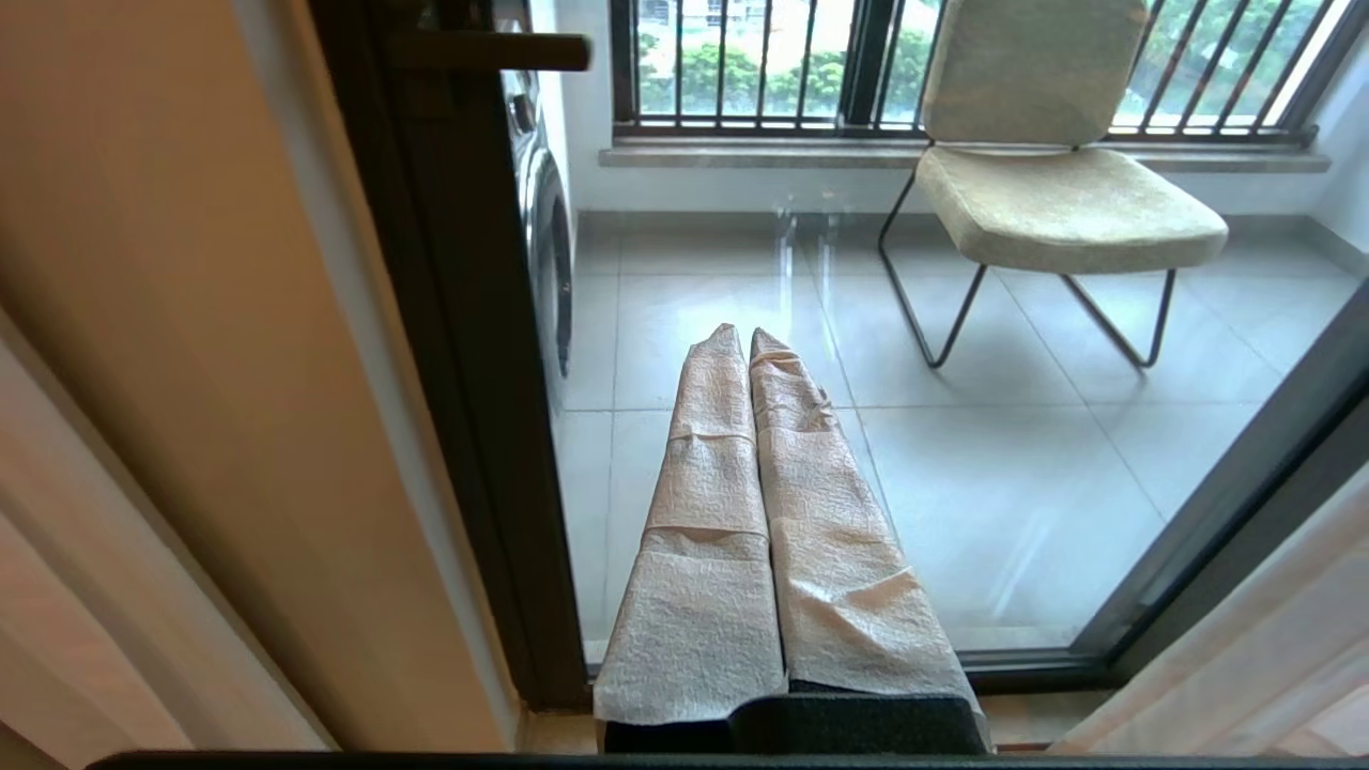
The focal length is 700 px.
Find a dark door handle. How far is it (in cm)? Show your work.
Position in the image: (493, 51)
Edges: (387, 48), (591, 54)
Size in pixels = sqrt((591 - 387)^2 + (54 - 48)^2) = 204 px
True size ≈ 12.2 cm
Distance from the camera = focal length * true size / size in pixels = 700 * 12.2 / 204 = 41.9 cm
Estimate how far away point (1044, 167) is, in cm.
170.2
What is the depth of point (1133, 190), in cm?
160.6
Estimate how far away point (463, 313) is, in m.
0.589
